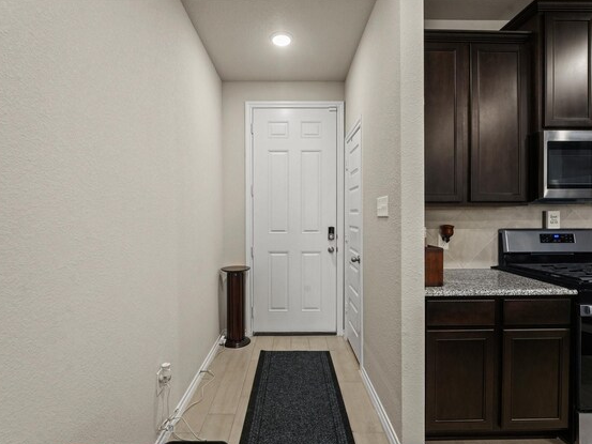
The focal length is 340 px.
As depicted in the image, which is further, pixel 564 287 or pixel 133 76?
pixel 564 287

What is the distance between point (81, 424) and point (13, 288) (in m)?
0.57

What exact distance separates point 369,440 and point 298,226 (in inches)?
82.5

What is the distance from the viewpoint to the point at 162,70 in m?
1.93

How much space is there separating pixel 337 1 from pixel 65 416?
2637 millimetres

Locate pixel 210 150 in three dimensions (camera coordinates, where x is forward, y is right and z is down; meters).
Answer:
(3.04, -0.78, -0.65)

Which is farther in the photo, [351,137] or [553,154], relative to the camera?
[351,137]

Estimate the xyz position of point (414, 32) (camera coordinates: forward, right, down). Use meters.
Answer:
(1.73, 0.61, -0.97)

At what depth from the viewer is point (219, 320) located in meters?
3.47

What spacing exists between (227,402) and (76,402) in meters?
1.42

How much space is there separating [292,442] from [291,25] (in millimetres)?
2839

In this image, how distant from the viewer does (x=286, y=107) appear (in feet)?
11.8

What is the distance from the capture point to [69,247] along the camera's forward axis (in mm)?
1085

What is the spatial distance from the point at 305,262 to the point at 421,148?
6.95 ft

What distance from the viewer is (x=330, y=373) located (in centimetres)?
273

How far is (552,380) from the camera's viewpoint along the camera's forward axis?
72.0 inches

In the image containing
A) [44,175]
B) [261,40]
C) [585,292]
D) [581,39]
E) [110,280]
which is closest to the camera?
[44,175]

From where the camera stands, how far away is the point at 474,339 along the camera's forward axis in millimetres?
1825

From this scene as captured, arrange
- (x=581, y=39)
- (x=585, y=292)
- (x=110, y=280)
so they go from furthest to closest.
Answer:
(x=581, y=39) > (x=585, y=292) > (x=110, y=280)

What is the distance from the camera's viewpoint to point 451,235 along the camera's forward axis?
7.91ft

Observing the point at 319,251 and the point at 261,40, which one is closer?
the point at 261,40

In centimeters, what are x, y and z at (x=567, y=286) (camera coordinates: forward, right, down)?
(184, 148, 35)

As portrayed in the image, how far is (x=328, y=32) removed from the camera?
266 centimetres
